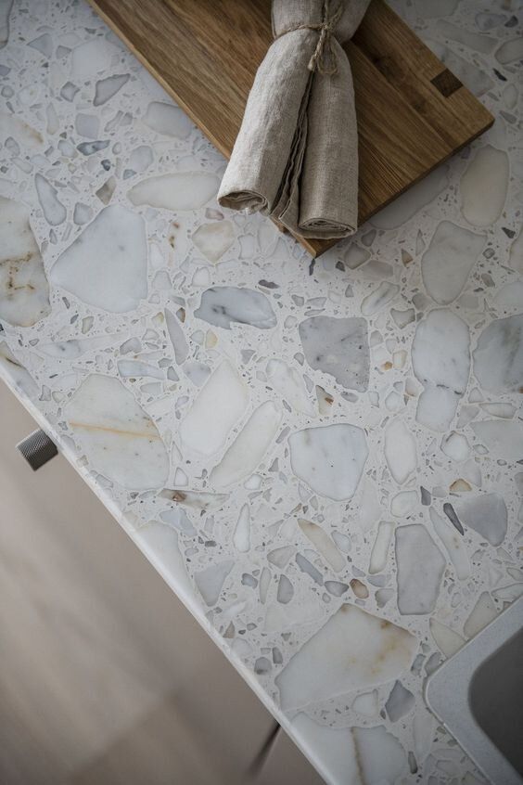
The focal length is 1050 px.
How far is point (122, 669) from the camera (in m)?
1.03
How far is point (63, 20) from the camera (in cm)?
104.4
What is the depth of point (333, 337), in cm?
94.1
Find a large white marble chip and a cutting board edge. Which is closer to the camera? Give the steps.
Large white marble chip: pixel (345, 657), depth ≈ 85.8 cm
Cutting board edge: pixel (402, 191), depth ≈ 94.8 cm
Comparison: 85.8 < 94.8
Answer: large white marble chip
